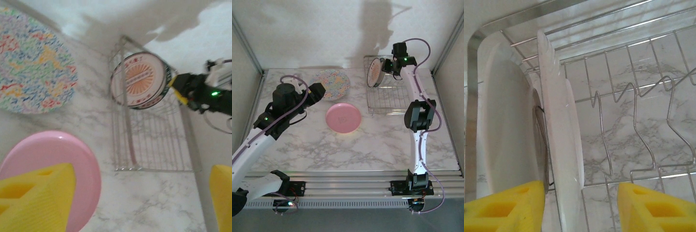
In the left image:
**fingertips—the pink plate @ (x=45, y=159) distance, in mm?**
About 330mm from the pink plate @ (x=45, y=159).

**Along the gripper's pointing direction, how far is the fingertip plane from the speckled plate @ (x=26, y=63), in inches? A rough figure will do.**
13in along the approach axis.

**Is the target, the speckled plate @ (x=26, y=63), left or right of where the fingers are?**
I'd say left.

